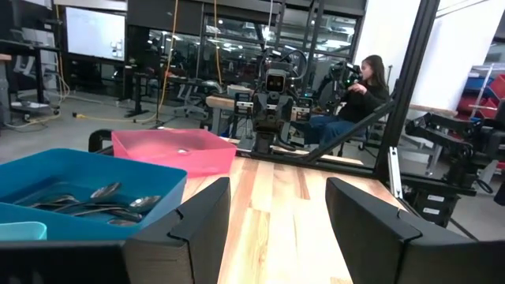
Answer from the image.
1. Up or down, and how much, to bring the fingers in line with the spoon at (106, 192) in the wrist camera picture in m? Leave out the unit. Use signs: + is up.
-0.164
2. How far to the side of the end effector does the spoon at (106, 192) lie in m? Leave out the unit. Use signs: + is right.
-0.260
3. Checking: how far is the spoon at (106, 192) from my camera right now in m? Leave out the unit.
0.424
